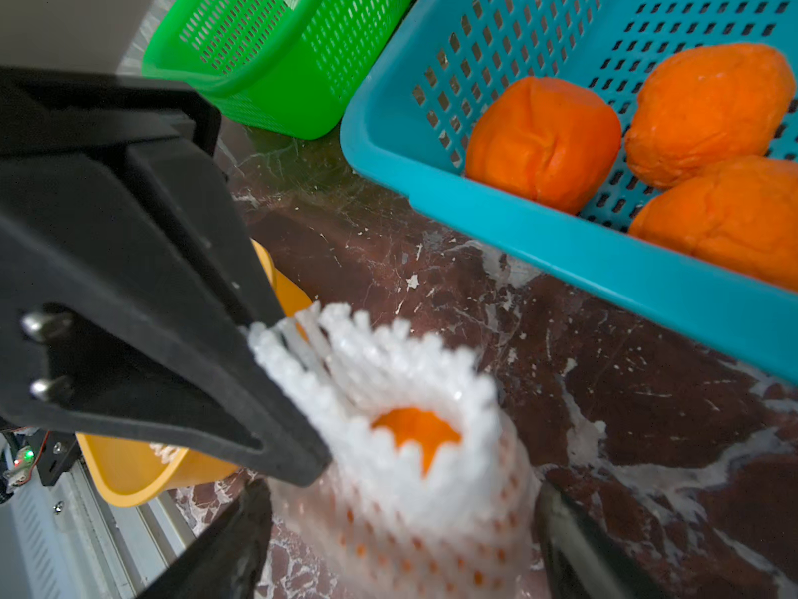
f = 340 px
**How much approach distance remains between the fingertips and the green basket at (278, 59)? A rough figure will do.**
approx. 23 cm

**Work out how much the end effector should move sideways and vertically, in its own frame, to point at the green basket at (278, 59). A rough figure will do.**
9 cm left and 13 cm up

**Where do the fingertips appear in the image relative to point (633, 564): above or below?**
above

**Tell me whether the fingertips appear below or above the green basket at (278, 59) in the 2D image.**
below

